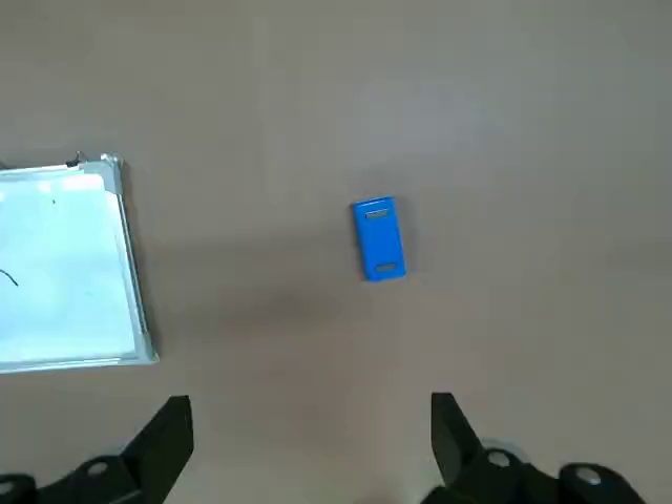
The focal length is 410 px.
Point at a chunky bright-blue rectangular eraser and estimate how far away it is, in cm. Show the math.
Pixel: (376, 223)
Edges: (372, 199), (386, 279)
Span in pixels = √((386 - 372)² + (279 - 199)²) = 81 px
Actual span ≈ 10.8 cm
Depth = focal length · actual span / span in pixels = 410 · 10.8 / 81 = 54.7 cm
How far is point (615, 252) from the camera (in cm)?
56.2
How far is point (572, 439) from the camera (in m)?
0.618
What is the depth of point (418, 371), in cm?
60.3
